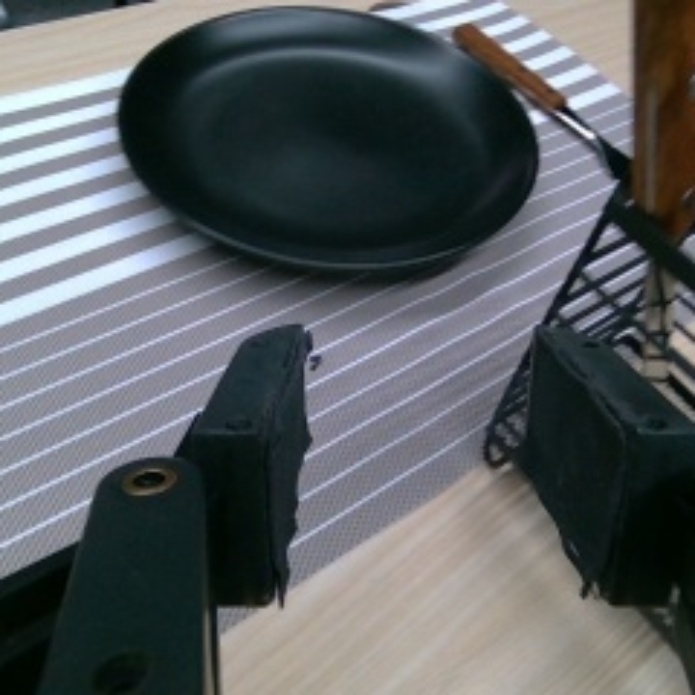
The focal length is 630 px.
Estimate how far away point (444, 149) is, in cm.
34.0
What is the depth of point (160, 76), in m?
0.326
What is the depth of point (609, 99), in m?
0.410
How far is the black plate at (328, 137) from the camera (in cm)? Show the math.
Physical size ≈ 20.5 cm
Opposite edges: (123, 139), (534, 139)
Size in the image = 534 − 123 = 411 px
Depth = focal length × physical size ÷ size in the image = 630 × 20.5 ÷ 411 = 31.4 cm
